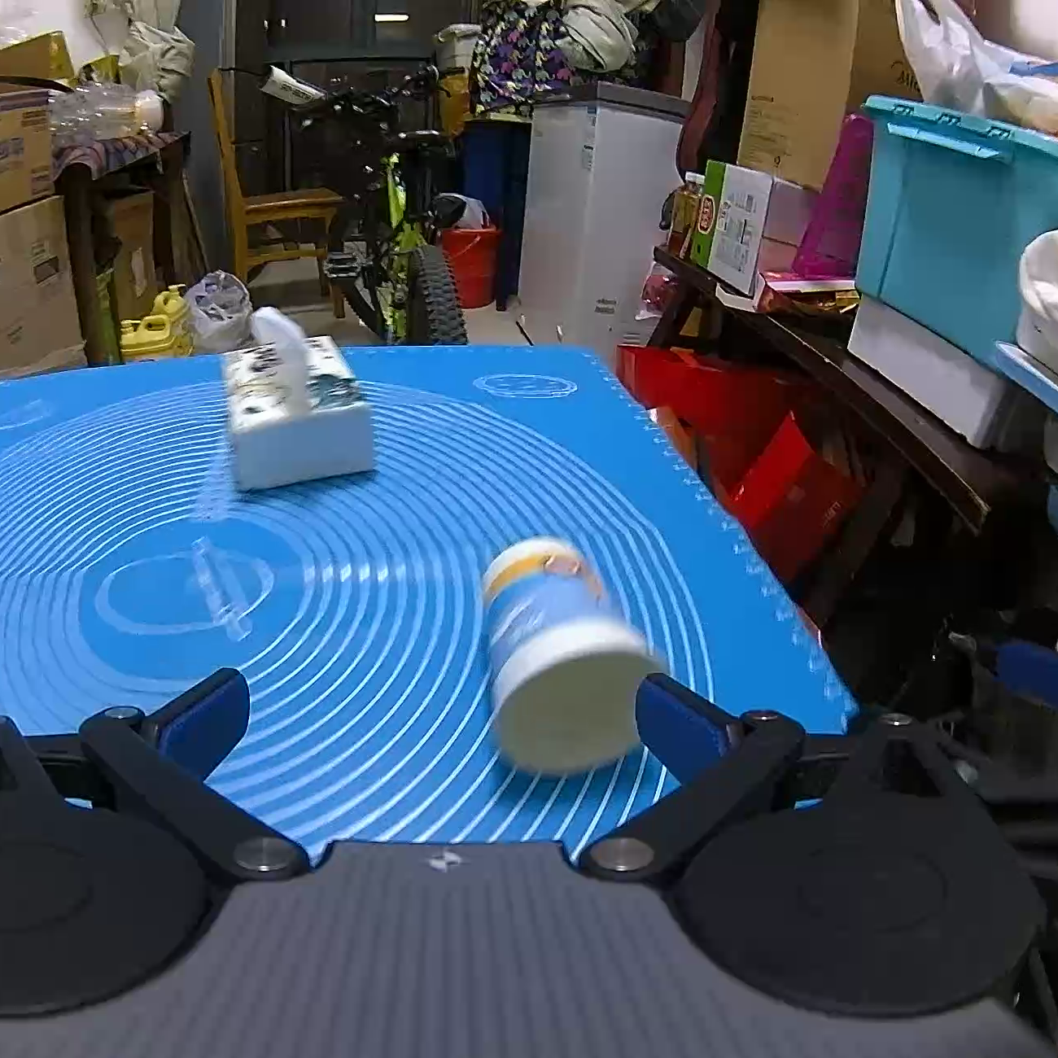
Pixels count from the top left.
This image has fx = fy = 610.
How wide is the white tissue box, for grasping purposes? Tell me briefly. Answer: Looks like 8.7cm.
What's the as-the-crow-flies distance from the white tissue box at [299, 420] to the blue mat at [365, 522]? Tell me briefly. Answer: roughly 7.4cm
